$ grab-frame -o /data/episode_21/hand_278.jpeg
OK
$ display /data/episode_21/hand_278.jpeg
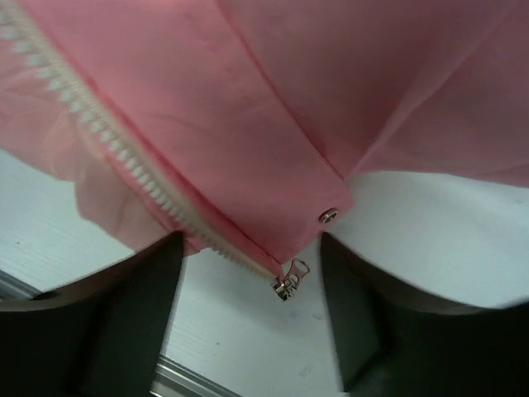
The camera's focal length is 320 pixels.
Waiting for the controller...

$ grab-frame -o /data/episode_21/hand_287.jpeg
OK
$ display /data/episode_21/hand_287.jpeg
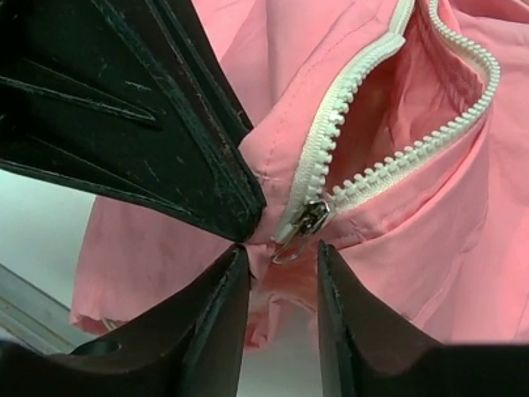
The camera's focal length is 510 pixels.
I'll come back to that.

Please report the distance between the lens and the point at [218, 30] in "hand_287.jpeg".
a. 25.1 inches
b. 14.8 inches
b. 14.8 inches

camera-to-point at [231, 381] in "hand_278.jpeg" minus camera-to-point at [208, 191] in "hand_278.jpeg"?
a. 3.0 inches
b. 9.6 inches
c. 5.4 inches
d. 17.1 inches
c. 5.4 inches

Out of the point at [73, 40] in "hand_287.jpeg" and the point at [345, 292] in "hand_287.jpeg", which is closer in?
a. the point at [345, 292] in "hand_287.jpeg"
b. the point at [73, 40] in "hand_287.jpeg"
a. the point at [345, 292] in "hand_287.jpeg"

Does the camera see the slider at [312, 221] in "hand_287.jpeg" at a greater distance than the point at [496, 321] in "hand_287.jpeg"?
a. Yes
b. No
b. No

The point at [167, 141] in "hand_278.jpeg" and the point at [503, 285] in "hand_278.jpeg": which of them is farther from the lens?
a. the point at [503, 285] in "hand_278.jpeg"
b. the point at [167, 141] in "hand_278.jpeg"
a. the point at [503, 285] in "hand_278.jpeg"

